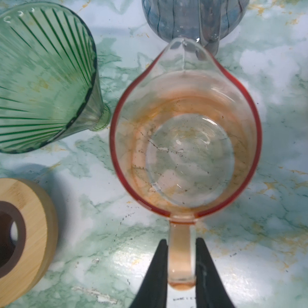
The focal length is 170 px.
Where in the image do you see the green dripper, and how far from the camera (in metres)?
(26, 80), 0.152 metres

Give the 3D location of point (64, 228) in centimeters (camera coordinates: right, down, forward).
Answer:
(-8.7, 7.0, 18.8)

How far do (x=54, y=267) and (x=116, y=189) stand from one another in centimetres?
9.1

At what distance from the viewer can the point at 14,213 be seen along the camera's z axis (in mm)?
172

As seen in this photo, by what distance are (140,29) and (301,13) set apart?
17.5 cm

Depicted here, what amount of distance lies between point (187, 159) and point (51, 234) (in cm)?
13.5

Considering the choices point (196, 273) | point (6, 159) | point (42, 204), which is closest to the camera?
point (196, 273)

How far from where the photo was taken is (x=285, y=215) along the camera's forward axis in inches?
5.41

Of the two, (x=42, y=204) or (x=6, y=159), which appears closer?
(x=42, y=204)

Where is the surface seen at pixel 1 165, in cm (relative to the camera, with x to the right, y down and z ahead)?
(-16.4, 1.2, 21.7)

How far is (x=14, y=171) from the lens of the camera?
212mm

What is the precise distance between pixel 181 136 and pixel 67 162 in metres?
0.124

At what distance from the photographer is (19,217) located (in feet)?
0.558

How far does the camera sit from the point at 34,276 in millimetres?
159

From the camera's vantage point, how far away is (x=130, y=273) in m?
0.166

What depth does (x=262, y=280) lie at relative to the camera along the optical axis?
136mm

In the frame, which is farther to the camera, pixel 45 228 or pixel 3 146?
pixel 45 228

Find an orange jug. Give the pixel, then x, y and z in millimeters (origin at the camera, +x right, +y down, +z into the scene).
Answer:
[185,138], at (33, -14, 164)

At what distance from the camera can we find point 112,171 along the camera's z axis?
0.184 meters
